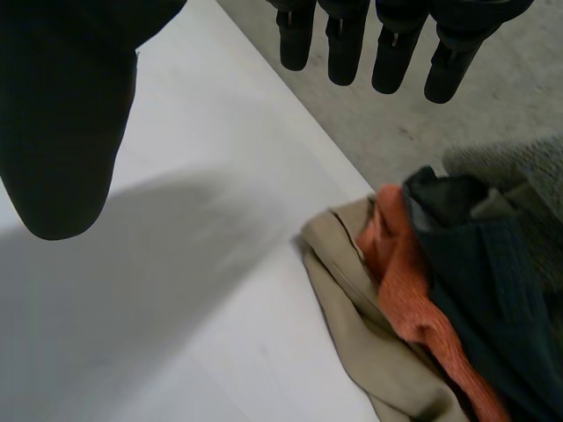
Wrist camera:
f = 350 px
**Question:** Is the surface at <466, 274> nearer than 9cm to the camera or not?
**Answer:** Nope.

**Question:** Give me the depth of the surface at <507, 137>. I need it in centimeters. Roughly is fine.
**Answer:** 56cm.

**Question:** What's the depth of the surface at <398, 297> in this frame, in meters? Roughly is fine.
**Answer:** 0.23m.

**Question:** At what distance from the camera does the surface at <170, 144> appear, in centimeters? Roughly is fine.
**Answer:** 26cm.

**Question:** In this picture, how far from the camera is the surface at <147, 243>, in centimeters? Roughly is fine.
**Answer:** 19cm.

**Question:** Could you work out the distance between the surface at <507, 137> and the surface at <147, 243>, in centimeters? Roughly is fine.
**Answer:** 60cm.

